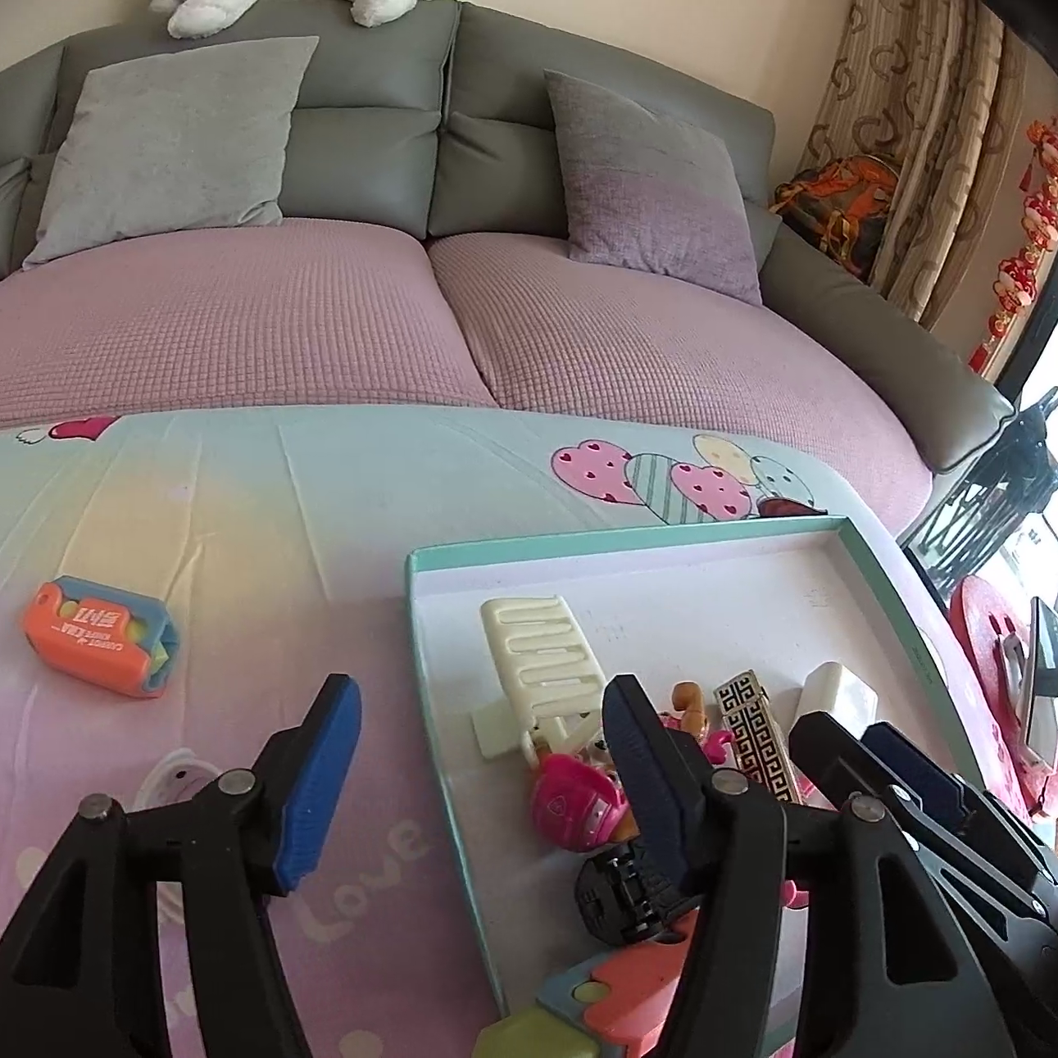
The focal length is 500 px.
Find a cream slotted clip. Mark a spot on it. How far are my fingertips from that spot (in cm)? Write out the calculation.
Where the fingertips would meet: at (477, 688), depth ≈ 13.1 cm
Cream slotted clip: at (551, 674), depth ≈ 14.4 cm
Forward = object depth - fingertip depth = 14.4 - 13.1 = 1.3 cm
Right of the fingertips ≈ 2.2 cm
Down from the fingertips ≈ 0.0 cm
Total distance = sqrt(forward^2 + right^2 + down^2) = sqrt(1.3^2 + 2.2^2 + 0.0^2) = 2.6 cm
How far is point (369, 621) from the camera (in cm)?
20.1
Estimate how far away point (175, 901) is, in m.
0.114
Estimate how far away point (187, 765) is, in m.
0.141
